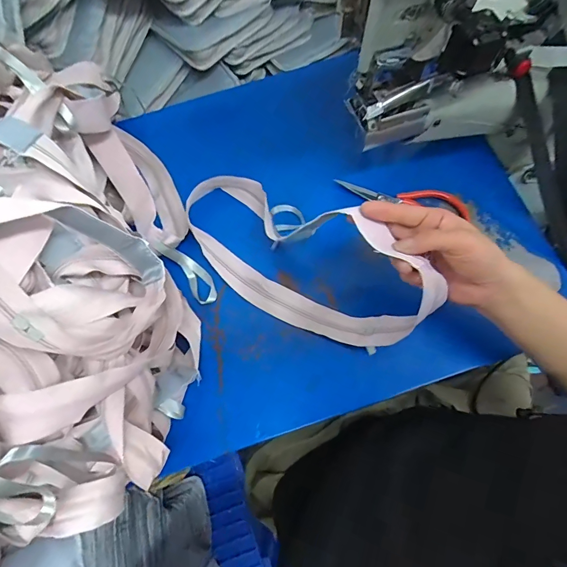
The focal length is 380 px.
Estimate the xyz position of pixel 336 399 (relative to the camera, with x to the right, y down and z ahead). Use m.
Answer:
(0.068, 0.148, 0.481)

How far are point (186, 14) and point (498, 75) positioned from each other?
21.62 inches

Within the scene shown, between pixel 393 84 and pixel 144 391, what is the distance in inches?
18.17

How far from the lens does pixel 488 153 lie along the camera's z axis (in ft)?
1.863

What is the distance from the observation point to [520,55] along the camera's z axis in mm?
395

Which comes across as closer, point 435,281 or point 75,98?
point 435,281

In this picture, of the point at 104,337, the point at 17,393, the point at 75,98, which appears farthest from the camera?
the point at 75,98

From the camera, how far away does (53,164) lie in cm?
36.0

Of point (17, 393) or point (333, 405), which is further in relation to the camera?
point (333, 405)

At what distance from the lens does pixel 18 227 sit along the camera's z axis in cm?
30.9

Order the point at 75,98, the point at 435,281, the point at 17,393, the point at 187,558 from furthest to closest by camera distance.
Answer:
1. the point at 187,558
2. the point at 75,98
3. the point at 435,281
4. the point at 17,393

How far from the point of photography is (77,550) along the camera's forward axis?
14.66 inches

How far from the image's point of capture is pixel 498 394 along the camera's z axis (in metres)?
0.646

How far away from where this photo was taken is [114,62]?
673 millimetres

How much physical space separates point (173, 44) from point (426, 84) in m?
0.525

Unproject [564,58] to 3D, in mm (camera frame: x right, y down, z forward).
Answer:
(344, -276, 460)

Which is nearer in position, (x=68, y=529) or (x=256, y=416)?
(x=68, y=529)

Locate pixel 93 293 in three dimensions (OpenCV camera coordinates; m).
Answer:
(-0.173, 0.009, 0.342)

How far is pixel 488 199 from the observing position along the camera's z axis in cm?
62.2

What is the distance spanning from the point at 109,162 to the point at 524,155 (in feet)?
1.948

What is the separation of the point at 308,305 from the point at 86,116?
353mm

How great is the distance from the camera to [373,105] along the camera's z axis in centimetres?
43.5

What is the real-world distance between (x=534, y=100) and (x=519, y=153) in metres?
0.082
